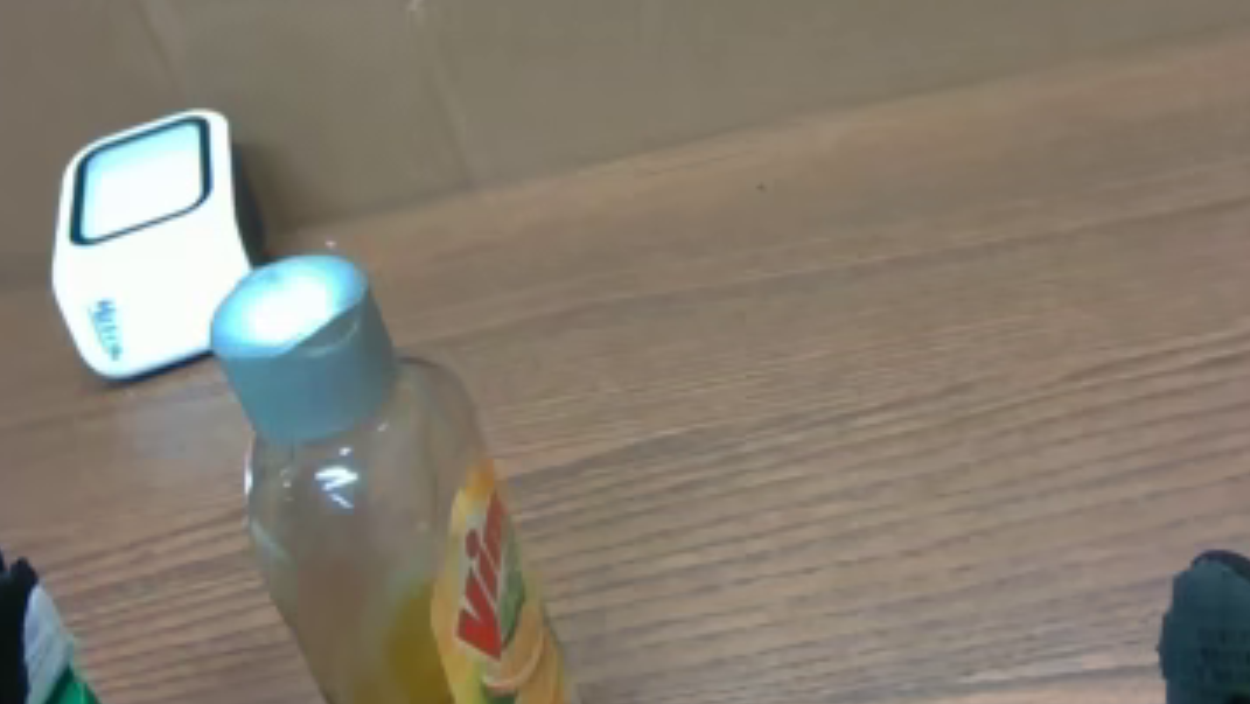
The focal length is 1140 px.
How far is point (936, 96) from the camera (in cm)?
60.9
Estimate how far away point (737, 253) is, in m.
0.513
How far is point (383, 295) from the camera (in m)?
0.567
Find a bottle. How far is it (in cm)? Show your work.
Location: (404, 593)
Edges: (279, 607), (506, 515)
Span in the image = √((506 - 279)² + (607 - 515)²) = 245 px
True span ≈ 4.8 cm
Depth = focal length · true span / span in the image = 1140 · 4.8 / 245 = 22.3 cm
